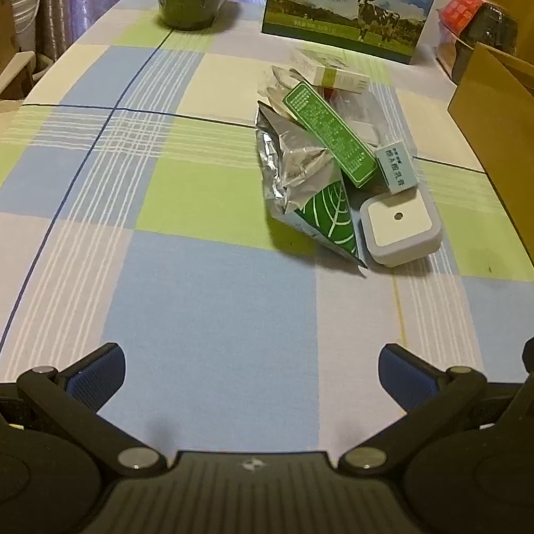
the pale printed box at pixel (396, 167) length (mm): 39
the milk carton case distance to camera (mm): 519
distance camera to the white-green box at pixel (336, 73) (mm): 403
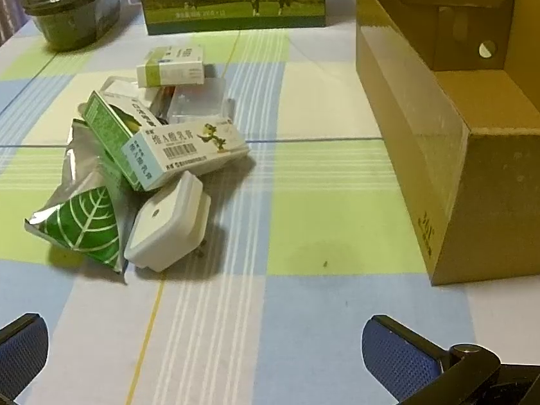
the green leaf-patterned foil pouch distance to camera (mm): 359
distance camera to the checked tablecloth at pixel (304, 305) (mm): 320
